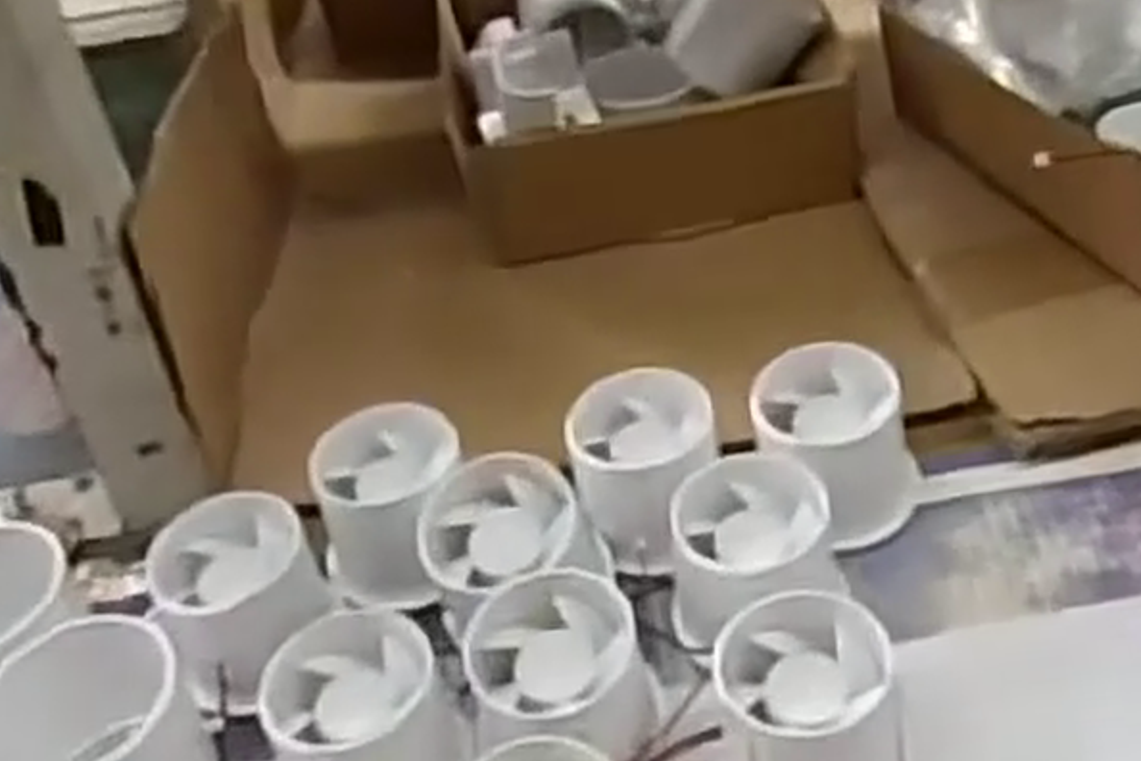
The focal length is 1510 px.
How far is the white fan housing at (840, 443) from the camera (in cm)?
53.0
